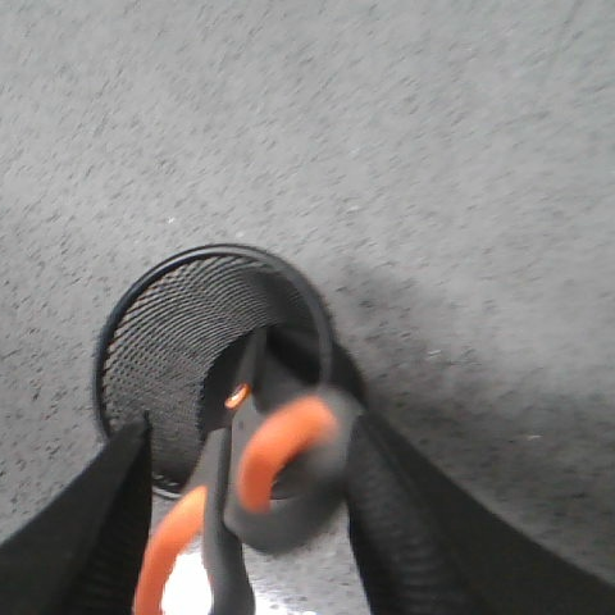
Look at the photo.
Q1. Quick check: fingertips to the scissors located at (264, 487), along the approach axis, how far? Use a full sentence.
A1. Depth-wise, along the approach, the scissors located at (264, 487) lies in front of the fingers by 3.1 centimetres.

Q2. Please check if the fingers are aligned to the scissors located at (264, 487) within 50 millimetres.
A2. Yes

